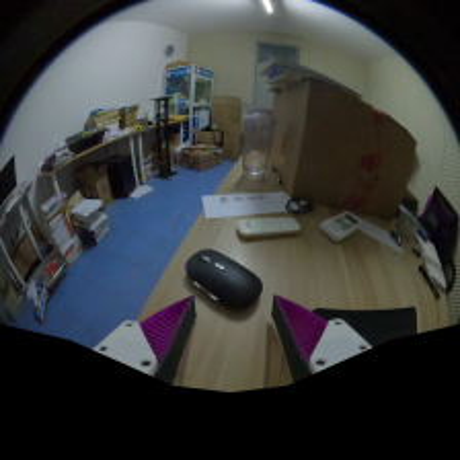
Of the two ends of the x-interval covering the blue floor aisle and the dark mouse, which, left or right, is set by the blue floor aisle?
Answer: left
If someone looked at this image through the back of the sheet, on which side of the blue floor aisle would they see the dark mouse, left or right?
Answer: left
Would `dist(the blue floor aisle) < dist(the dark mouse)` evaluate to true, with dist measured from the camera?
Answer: no
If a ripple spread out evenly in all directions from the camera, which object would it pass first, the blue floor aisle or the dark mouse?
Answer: the dark mouse
